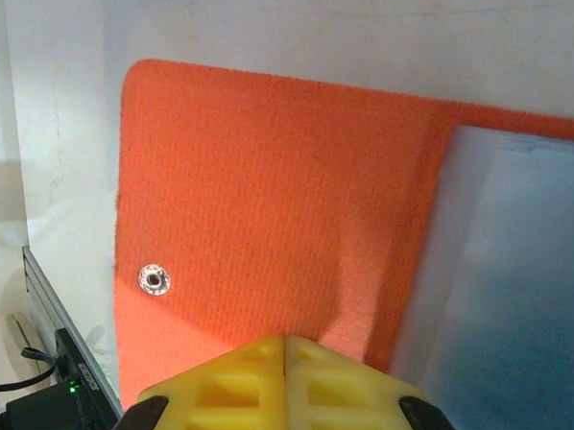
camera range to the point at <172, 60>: 6.6 inches
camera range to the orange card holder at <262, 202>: 3.3 inches
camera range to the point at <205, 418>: 2.3 inches
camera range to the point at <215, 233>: 3.4 inches
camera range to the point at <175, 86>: 3.1 inches
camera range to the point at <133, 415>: 2.3 inches
